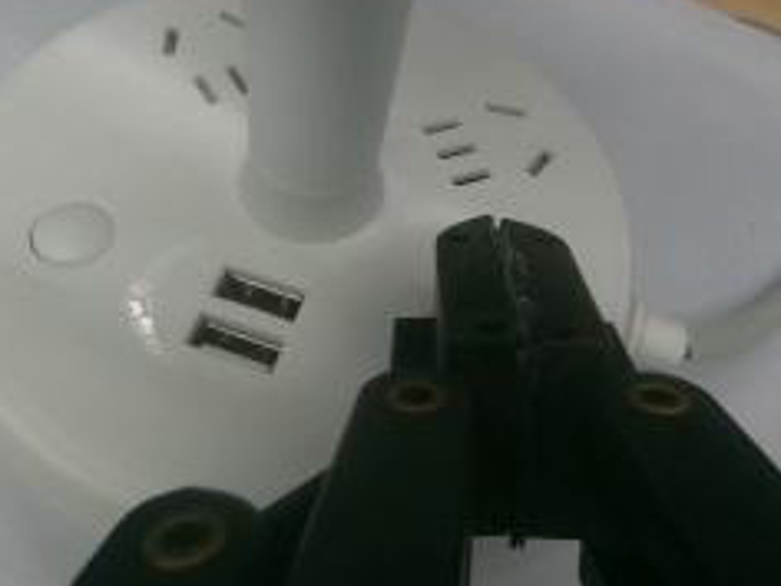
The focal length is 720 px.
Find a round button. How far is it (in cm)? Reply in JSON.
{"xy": [71, 236], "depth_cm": 11.0}
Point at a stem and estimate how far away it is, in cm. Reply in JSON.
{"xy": [329, 14], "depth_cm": 8.5}
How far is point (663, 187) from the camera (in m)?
0.18
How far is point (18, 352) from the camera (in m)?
0.10
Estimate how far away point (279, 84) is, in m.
0.10
